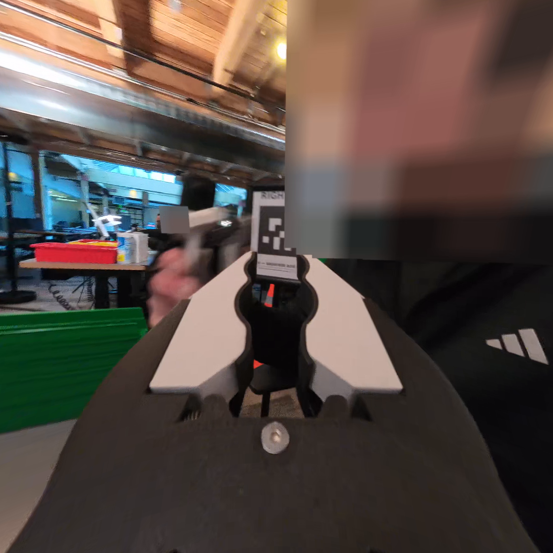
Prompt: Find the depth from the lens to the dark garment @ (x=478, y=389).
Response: In this image, the depth of the dark garment @ (x=478, y=389) is roughly 18.9 centimeters.

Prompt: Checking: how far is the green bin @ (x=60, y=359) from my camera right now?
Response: Along the camera's viewing axis, the green bin @ (x=60, y=359) is 40.7 centimeters out.

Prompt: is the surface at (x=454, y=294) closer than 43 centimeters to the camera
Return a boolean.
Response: True

